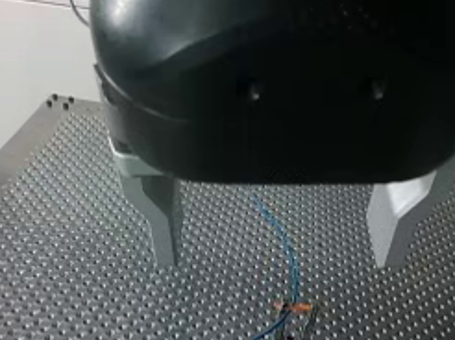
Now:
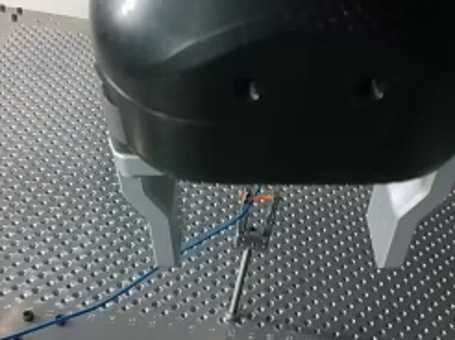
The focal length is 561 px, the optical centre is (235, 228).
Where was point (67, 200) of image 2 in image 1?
[104, 292]
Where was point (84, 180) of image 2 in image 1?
[122, 270]
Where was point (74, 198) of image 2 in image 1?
[111, 290]
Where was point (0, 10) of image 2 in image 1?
[53, 99]
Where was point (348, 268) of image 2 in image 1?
out of view
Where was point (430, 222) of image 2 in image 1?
out of view
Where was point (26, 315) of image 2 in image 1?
out of view
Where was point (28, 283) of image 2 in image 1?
out of view
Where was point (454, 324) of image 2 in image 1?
out of view
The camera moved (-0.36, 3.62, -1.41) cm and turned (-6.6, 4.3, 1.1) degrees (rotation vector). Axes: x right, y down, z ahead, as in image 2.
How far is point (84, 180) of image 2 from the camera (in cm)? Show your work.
In image 1: (122, 270)
Lens distortion: small
With the camera's turn undone = (122, 270) rotated by (6.6, -4.3, -1.1) degrees = (78, 208)
Shift in y = 208 − 180 = 28 px
Pixels from centre = 208 − 228 = -20 px
Depth = (focal length × move down − pixels from centre × move ahead) ÷ shift = (561 × 3.62 − (-20) × (-1.41)) ÷ 28 = (2030.82 − 28.2) ÷ 28 = 2002.62 ÷ 28 = 71.5 cm
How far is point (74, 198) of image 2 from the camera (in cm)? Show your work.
In image 1: (111, 290)
Lens distortion: small
With the camera's turn undone = (111, 290) rotated by (6.6, -4.3, -1.1) degrees = (68, 228)
Shift in y = 228 − 198 = 30 px
Pixels from centre = 228 − 228 = 0 px
Depth = (focal length × move down − pixels from centre × move ahead) ÷ shift = (561 × 3.62 − 0 × (-1.41)) ÷ 30 = (2030.82 − 0) ÷ 30 = 2030.82 ÷ 30 = 67.7 cm
